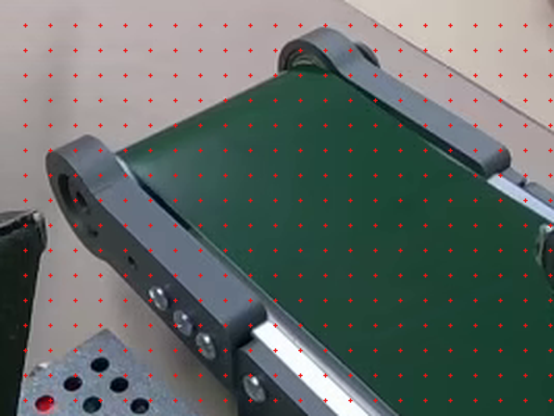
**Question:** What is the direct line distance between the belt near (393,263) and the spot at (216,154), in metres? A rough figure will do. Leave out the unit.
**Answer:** 0.07

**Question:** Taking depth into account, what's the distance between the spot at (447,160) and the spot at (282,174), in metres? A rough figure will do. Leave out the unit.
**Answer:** 0.05

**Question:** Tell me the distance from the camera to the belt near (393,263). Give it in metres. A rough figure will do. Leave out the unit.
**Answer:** 0.22

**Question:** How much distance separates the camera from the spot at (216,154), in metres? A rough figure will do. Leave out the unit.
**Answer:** 0.26

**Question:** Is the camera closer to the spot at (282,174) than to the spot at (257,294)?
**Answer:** no

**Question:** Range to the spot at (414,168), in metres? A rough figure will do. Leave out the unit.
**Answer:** 0.25

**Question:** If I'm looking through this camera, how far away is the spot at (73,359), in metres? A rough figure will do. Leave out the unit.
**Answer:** 0.24

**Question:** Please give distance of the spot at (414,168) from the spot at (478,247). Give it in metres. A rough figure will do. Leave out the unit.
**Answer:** 0.04

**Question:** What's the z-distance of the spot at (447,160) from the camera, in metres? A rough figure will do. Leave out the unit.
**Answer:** 0.25

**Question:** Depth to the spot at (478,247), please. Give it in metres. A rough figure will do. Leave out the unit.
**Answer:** 0.23

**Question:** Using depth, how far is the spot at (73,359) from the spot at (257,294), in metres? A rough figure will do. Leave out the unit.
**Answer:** 0.06

